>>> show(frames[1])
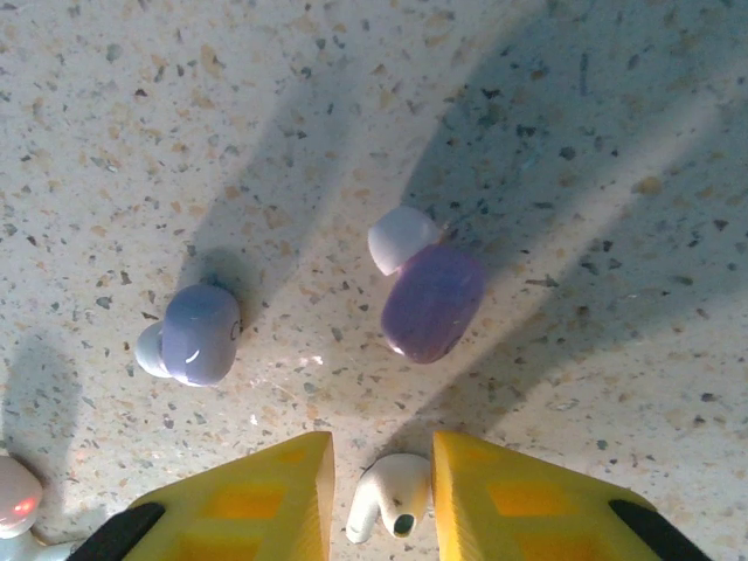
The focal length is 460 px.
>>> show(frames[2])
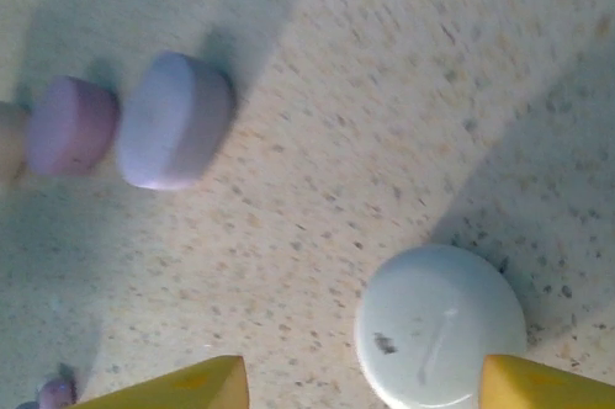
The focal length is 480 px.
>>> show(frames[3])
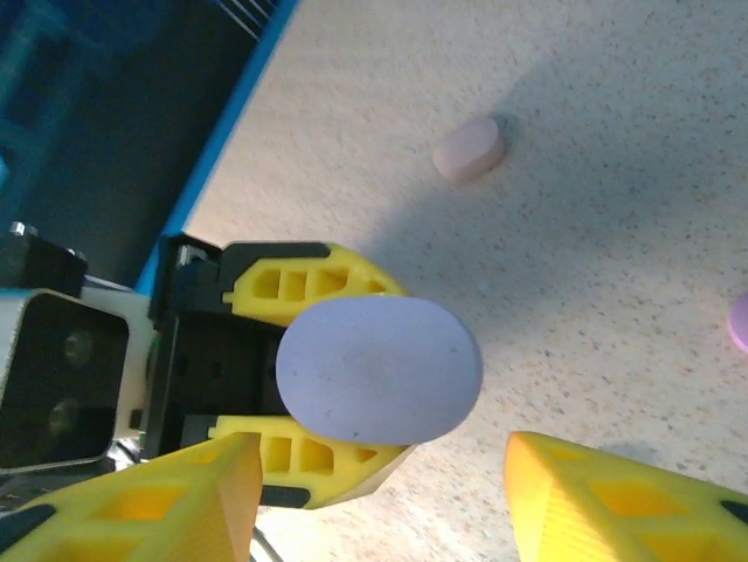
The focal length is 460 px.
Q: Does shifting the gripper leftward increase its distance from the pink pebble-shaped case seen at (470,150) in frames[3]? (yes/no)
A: Yes.
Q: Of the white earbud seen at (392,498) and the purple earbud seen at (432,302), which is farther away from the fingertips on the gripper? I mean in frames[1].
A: purple earbud
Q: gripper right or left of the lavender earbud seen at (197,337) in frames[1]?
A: right
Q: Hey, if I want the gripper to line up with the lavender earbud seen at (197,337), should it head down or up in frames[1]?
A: up
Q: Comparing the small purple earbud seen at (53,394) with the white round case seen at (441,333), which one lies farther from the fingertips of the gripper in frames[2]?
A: small purple earbud
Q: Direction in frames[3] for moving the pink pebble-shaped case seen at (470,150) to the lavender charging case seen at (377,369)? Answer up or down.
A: down
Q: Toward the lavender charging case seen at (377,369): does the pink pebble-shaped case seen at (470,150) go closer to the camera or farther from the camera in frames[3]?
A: closer
